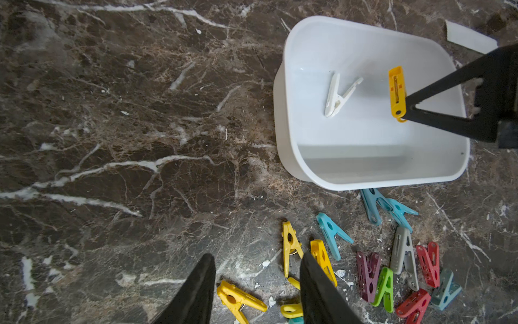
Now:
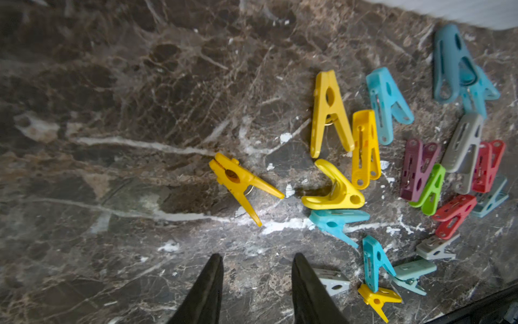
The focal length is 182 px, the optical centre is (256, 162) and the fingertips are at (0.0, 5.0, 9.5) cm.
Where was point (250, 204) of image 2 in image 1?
[243, 318]
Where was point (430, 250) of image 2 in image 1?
out of view
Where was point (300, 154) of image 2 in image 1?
[277, 273]
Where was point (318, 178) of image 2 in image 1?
[292, 289]
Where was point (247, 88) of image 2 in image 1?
[240, 237]
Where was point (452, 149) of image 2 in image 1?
[394, 255]
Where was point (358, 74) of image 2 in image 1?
[310, 215]
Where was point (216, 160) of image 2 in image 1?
[221, 290]
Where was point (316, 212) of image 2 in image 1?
[293, 319]
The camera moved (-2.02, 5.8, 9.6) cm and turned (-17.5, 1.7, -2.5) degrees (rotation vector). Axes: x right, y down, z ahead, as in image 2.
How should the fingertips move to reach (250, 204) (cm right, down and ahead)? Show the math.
In image 1: (243, 318)
Lens distortion: small, but non-square pixels can throw off triangulation
Estimated depth: about 12.0 cm
Right of the camera: about -0.4 cm
Down from the camera: about 2.6 cm
From the fingertips = (right, down, depth) - fingertips = (-0.4, 2.6, 12.0) - (0.0, 5.0, 9.5) = (-0.4, -2.4, 2.5) cm
Between the fingers? no
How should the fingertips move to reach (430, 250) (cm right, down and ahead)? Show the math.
In image 1: out of view, so can't triangulate
Estimated depth: about 19.4 cm
Right of the camera: about 18.7 cm
Down from the camera: about 8.9 cm
From the fingertips = (right, down, depth) - fingertips = (18.7, 8.9, 19.4) - (0.0, 5.0, 9.5) = (18.7, 3.9, 9.9) cm
Between the fingers? no
